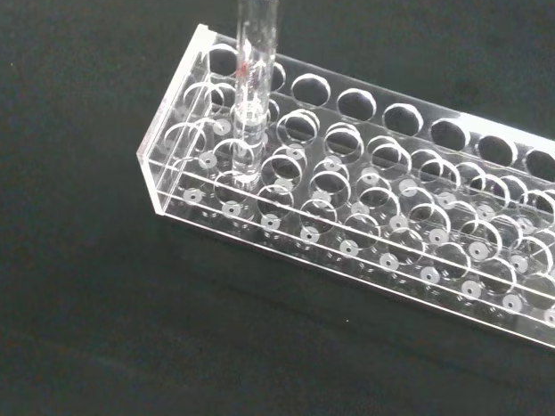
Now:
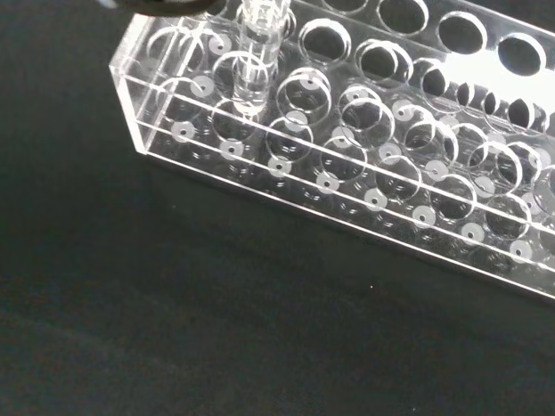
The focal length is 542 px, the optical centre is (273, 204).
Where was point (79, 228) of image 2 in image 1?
[111, 276]
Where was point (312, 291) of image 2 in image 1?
[298, 324]
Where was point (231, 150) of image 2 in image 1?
[231, 210]
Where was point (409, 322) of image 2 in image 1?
[379, 349]
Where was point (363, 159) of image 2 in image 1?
[333, 217]
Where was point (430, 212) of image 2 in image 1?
[393, 258]
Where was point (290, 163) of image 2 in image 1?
[278, 220]
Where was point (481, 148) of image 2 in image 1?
[428, 206]
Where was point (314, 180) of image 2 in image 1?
[298, 234]
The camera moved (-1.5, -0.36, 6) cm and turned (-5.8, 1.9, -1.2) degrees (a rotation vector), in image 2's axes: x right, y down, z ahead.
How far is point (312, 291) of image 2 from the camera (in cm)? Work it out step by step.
Same point in image 1: (298, 324)
Lens distortion: small
With the camera's turn undone = (298, 324) rotated by (5.8, -1.9, 1.2) degrees = (278, 268)
Parallax in x = 278 - 312 = -34 px
Pixels from centre = 278 - 273 = 5 px
Depth = (focal length * move right - pixels from centre * move ahead) / parallax = (542 * (-1.5) - 5 * 6) / (-34) = (-813 - 30) / (-34) = -843 / (-34) = 24.8 cm
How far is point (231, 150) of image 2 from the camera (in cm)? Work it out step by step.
Same point in image 1: (231, 210)
Lens distortion: small
With the camera's turn undone = (231, 210) rotated by (5.8, -1.9, 1.2) degrees = (213, 154)
Parallax in x = 213 - 231 = -18 px
Pixels from centre = 213 - 273 = -60 px
Depth = (focal length * move right - pixels from centre * move ahead) / parallax = (542 * (-1.5) - (-60) * 6) / (-18) = (-813 - (-360)) / (-18) = -453 / (-18) = 25.2 cm
